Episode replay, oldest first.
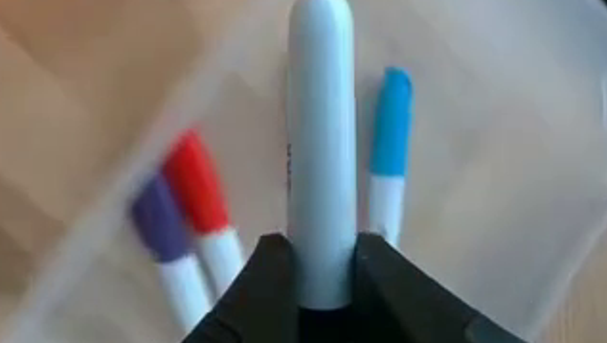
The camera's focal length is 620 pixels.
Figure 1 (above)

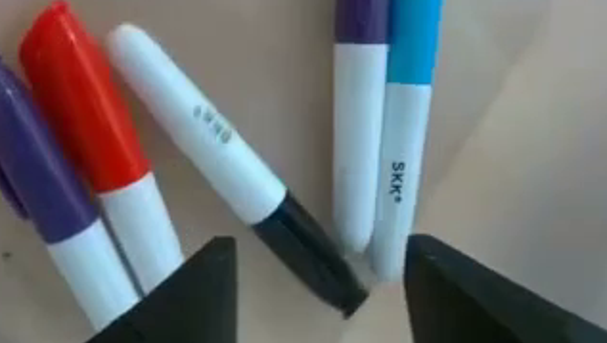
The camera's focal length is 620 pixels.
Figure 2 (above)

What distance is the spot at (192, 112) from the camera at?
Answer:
Roughly 130 mm
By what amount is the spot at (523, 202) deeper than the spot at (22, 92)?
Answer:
Roughly 63 mm
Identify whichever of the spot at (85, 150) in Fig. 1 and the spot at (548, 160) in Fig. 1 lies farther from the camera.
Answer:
The spot at (548, 160) in Fig. 1
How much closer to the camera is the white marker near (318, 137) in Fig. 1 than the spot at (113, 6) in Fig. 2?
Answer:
31 mm
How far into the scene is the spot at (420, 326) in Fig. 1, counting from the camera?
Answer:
Roughly 76 mm
